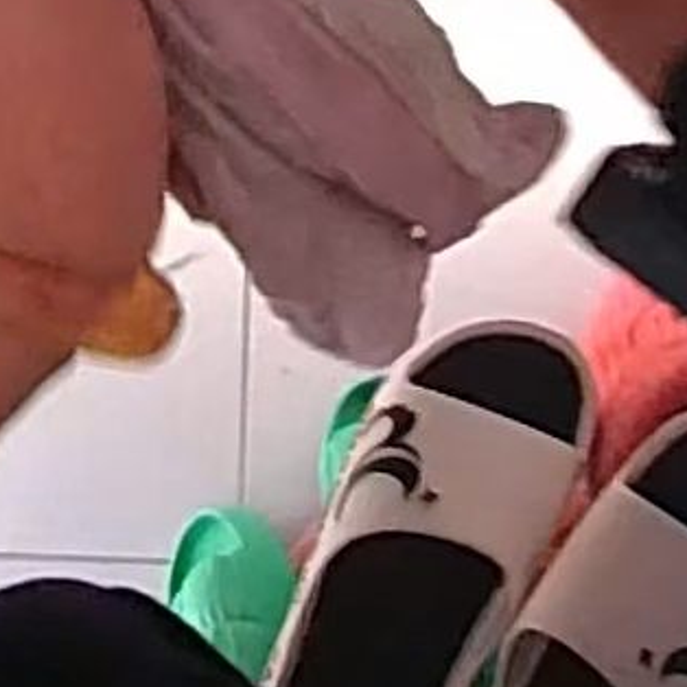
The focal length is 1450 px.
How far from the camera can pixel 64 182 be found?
253 mm

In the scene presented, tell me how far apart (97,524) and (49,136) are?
0.606m

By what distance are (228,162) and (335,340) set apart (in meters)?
0.114

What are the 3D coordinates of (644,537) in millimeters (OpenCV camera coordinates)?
(125, 81, 609)

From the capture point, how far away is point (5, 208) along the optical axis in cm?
25.4

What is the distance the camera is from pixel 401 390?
2.204 feet

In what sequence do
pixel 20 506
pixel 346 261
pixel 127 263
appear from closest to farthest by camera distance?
1. pixel 127 263
2. pixel 346 261
3. pixel 20 506

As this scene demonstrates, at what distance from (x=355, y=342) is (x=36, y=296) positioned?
136 mm

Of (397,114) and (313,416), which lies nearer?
(397,114)

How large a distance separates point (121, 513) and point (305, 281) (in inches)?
20.21

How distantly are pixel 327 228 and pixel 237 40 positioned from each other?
0.226 feet

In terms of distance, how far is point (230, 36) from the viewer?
25.8cm

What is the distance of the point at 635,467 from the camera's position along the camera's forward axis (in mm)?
641

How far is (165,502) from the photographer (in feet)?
2.701

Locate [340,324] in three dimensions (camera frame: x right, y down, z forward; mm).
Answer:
(-1, -5, 383)

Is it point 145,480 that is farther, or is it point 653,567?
point 145,480

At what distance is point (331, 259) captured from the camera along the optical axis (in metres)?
0.337

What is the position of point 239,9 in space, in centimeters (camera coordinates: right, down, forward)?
(-1.8, -5.8, 25.6)

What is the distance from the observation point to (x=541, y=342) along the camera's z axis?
27.49 inches

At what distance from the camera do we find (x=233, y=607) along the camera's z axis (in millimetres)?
724

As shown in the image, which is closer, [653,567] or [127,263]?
[127,263]

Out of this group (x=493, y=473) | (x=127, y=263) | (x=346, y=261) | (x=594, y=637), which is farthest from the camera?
(x=493, y=473)

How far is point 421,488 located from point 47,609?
0.252 meters
